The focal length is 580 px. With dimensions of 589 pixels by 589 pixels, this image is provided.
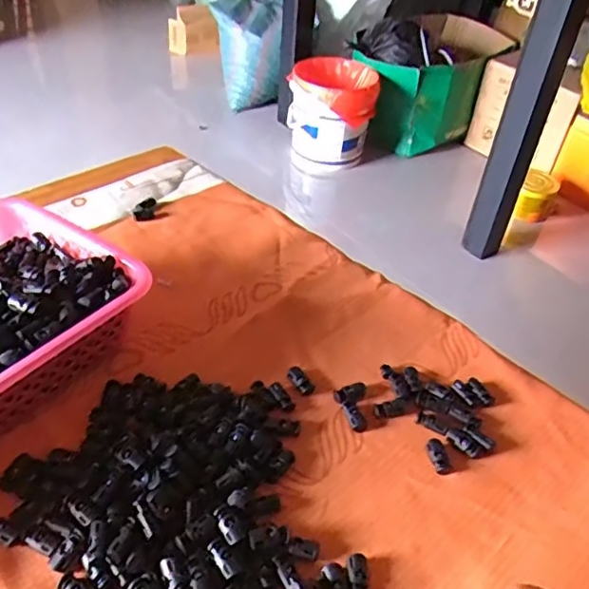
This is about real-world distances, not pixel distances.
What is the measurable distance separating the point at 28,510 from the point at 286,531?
0.17m

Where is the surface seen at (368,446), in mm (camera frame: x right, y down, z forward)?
(58, 120, 458)

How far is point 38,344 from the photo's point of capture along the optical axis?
415 millimetres

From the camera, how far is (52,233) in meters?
0.54

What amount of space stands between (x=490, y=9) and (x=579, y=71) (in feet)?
1.15

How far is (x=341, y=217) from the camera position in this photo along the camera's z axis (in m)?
1.84

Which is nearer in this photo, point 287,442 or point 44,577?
point 44,577

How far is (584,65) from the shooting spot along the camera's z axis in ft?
5.46

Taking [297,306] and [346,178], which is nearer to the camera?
[297,306]

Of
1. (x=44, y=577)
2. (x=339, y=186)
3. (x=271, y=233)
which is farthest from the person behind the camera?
(x=339, y=186)

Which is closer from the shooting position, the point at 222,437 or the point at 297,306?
the point at 222,437

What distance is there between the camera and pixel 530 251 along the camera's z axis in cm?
173.1

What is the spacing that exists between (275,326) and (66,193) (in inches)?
13.17

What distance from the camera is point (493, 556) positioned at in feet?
1.29

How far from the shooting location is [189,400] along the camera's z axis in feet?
1.53

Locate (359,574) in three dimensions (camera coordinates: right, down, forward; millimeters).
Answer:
(42, 178, 369)

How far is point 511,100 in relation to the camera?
1.24 meters

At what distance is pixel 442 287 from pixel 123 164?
1290 millimetres

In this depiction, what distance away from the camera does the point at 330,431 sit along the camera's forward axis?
46.4 centimetres

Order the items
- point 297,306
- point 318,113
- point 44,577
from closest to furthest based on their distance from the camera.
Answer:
point 44,577
point 297,306
point 318,113

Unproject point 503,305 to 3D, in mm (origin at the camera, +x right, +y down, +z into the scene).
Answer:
(645, 34, 1791)

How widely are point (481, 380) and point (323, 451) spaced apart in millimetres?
166

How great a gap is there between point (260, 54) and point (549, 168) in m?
0.99
